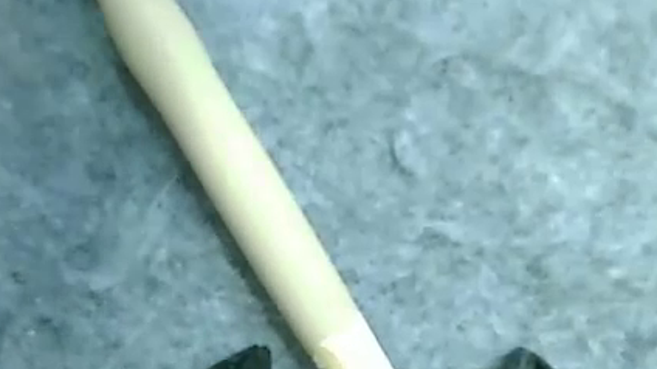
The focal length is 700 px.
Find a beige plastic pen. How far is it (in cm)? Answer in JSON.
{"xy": [155, 37], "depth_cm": 10.3}
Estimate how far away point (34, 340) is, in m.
0.119
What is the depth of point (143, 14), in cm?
10.3
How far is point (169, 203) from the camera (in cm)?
11.4
